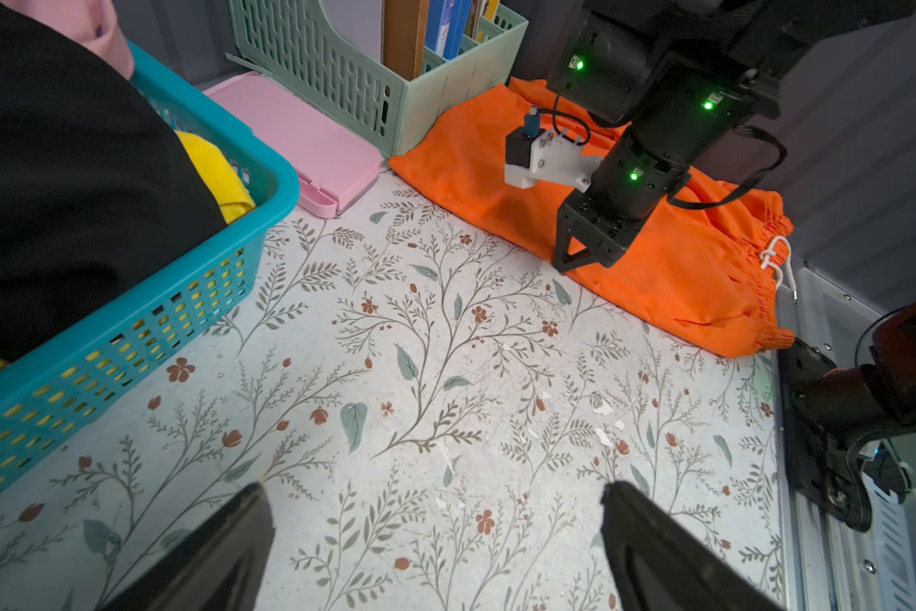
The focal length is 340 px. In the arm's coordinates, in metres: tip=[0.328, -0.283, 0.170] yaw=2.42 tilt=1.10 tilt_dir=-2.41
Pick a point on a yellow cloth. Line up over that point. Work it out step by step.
Yellow cloth: at (218, 174)
Going straight down, the gripper lands at: (381, 534)
Gap right in the picture ≈ -0.119 m
Gap up in the picture ≈ 0.161 m
Picture right, in the arm's axes = (cos(yaw), sin(yaw)) = (cos(2.42), sin(2.42)) = (-0.751, 0.661)
Picture up, in the arm's axes = (-sin(yaw), cos(yaw)) = (-0.661, -0.751)
Move = gap right × picture right + gap up × picture up = -0.119 × (-0.751, 0.661) + 0.161 × (-0.661, -0.751) = (-0.017, -0.200) m
Target = tip + move = (0.328, -0.283) + (-0.017, -0.200) = (0.311, -0.483) m
Distance to move = √((-0.017)² + (-0.200)²) = 0.201 m
Lined up before moving (within 0.02 m)? 0.201 ≥ 0.02, so no
